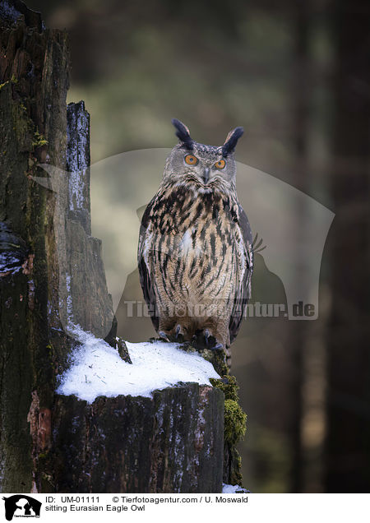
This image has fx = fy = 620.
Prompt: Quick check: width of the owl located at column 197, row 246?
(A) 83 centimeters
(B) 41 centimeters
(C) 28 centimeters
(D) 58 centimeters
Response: C

